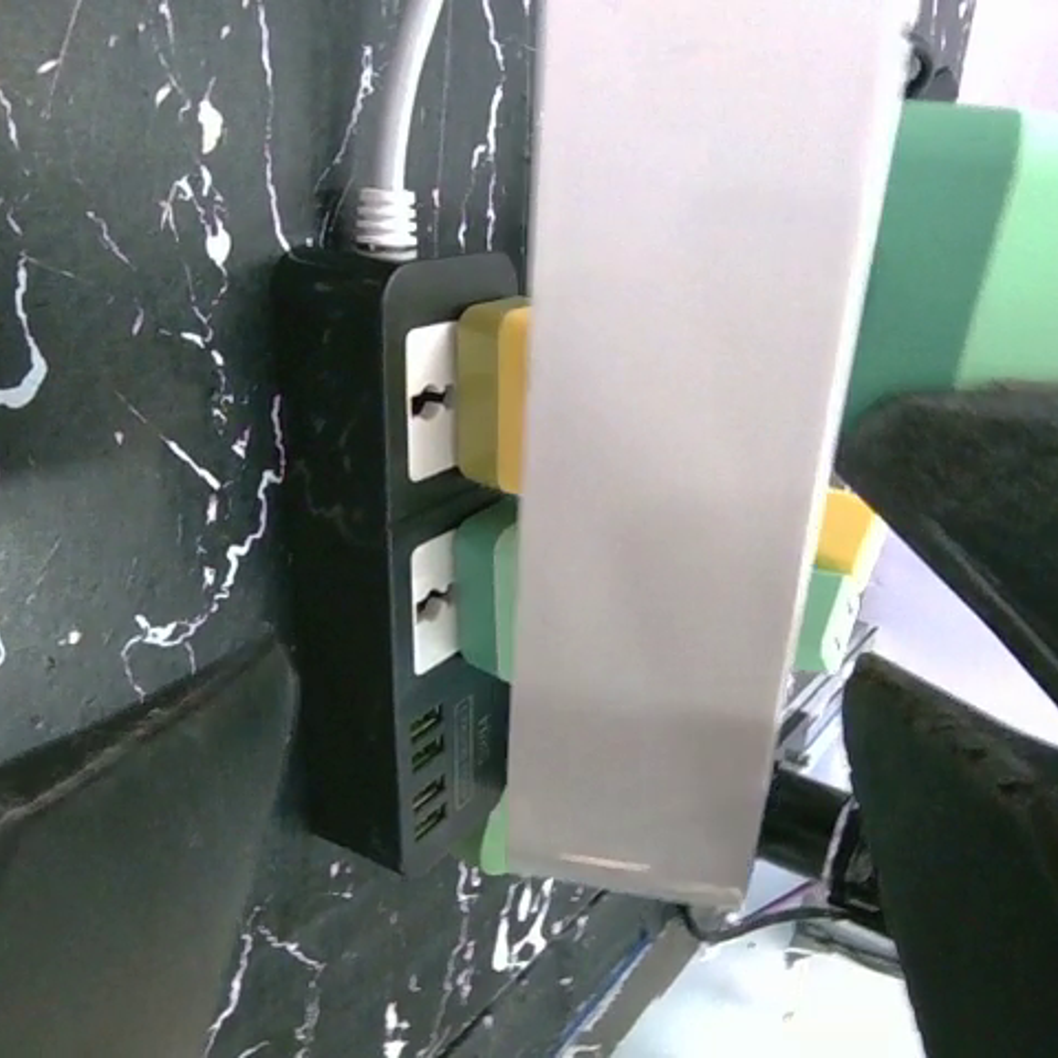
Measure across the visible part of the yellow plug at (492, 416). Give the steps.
Actual size ~ 4.0 cm
Opposite edges: (492, 303), (492, 486)
Size in the image = 486 - 303 = 183 px
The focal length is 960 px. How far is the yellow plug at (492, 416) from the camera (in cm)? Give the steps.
Distance = focal length * actual size / size in the image = 960 * 4.0 / 183 = 21.0 cm
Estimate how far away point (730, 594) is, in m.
0.099
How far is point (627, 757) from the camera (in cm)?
11.0
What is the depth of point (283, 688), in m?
0.141
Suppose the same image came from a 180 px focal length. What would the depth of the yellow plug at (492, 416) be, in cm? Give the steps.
Distance = focal length * actual size / size in the image = 180 * 4.0 / 183 = 3.9 cm
